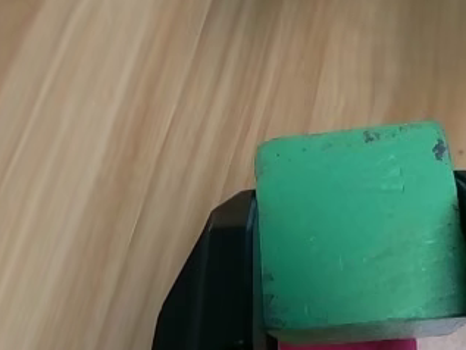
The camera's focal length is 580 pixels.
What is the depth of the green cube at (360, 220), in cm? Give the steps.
Actual size ~ 4.6 cm
Endpoints: (353, 129), (370, 339)
Size in pixels = sqrt((370 - 353)**2 + (339 - 129)**2) = 211 px
Distance from the camera = focal length * actual size / size in pixels = 580 * 4.6 / 211 = 12.6 cm
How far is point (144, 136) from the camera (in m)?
0.240
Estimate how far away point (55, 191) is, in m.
0.231
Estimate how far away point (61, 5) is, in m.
0.263
